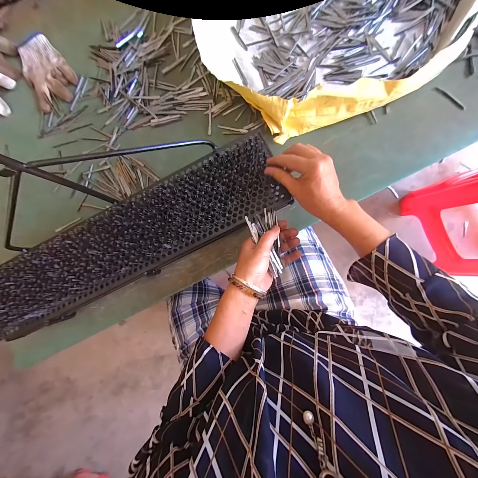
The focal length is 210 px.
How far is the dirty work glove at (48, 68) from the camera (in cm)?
49.6
